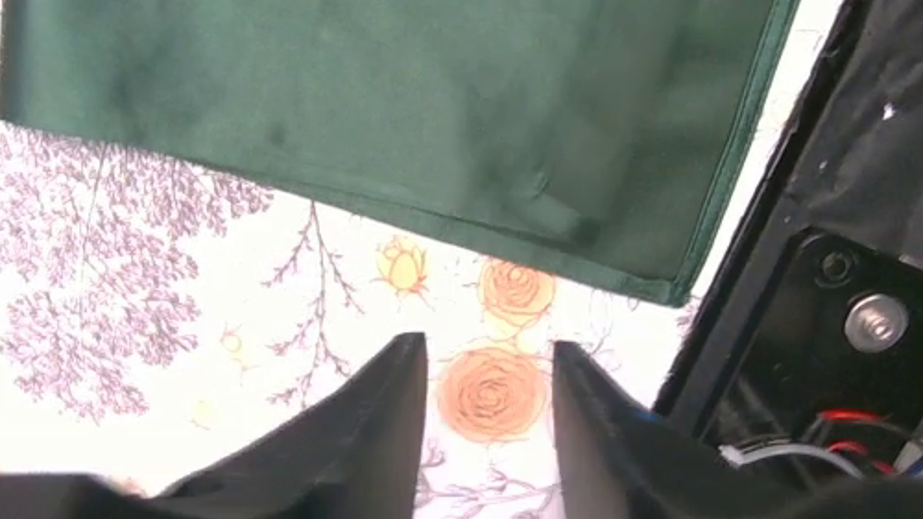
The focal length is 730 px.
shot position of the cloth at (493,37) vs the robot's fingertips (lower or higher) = higher
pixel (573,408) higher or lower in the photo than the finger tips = lower
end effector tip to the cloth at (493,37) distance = 0.12 m
